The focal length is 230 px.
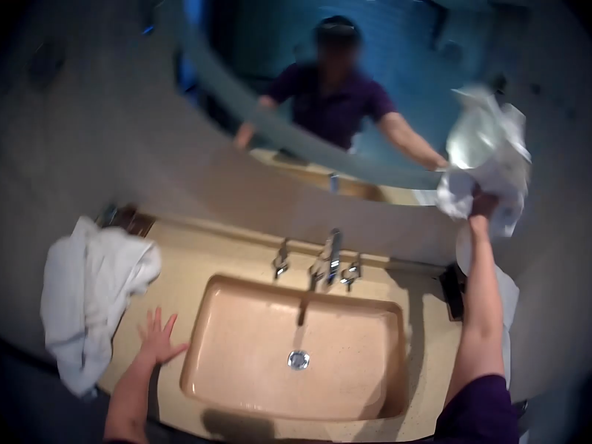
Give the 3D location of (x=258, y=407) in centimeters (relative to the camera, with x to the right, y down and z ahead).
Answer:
(-10.1, 48.1, 43.9)

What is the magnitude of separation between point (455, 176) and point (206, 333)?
729 mm

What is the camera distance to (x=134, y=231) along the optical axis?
1.938ft

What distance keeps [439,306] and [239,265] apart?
650 millimetres

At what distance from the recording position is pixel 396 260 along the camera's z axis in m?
0.659

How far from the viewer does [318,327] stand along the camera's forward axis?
637 millimetres

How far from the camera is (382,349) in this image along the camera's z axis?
0.598m

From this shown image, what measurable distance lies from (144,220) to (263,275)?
40.8 cm

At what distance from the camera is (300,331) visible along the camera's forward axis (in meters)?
0.623

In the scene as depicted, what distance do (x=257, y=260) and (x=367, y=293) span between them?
33.2 cm

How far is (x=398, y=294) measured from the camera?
0.614 m

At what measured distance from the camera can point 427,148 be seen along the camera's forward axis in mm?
550

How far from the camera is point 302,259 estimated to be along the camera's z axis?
65.6cm

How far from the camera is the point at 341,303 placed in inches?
27.62

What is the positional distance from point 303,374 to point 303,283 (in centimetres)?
27.3

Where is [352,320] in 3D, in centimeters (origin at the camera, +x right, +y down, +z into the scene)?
(18.0, 31.5, 66.7)

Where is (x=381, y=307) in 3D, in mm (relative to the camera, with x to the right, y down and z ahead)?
(291, 291, 697)
